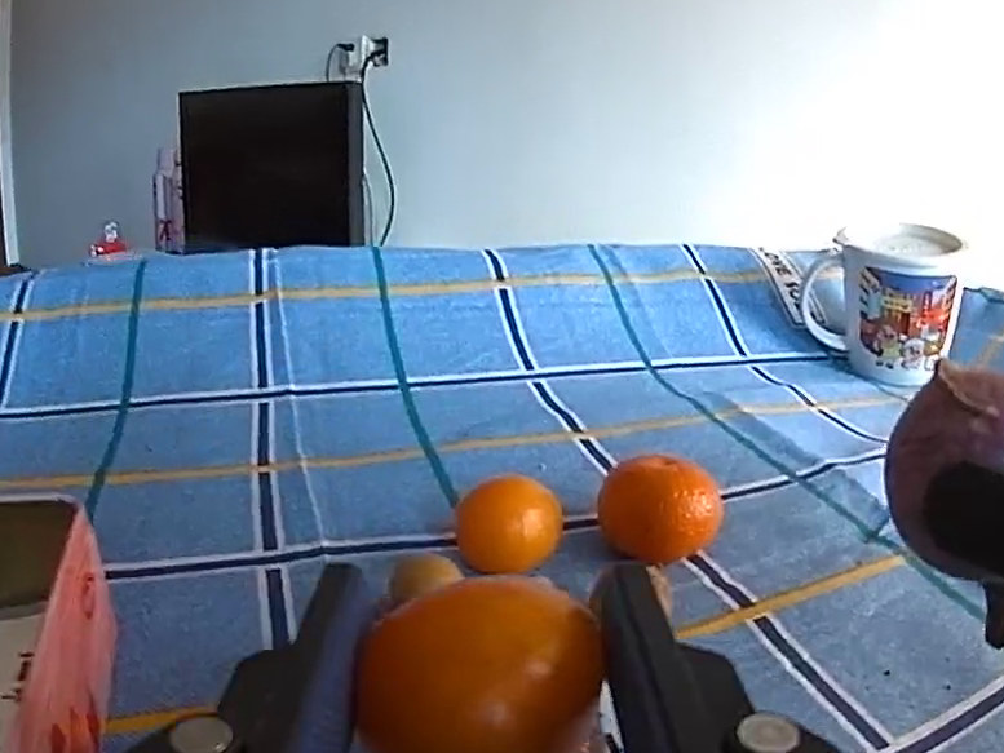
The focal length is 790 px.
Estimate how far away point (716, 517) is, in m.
0.284
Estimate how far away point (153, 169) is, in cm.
259.5
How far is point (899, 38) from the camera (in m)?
1.047
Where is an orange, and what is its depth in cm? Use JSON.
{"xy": [660, 508], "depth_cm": 27.8}
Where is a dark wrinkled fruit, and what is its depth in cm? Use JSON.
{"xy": [998, 420], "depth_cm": 13.2}
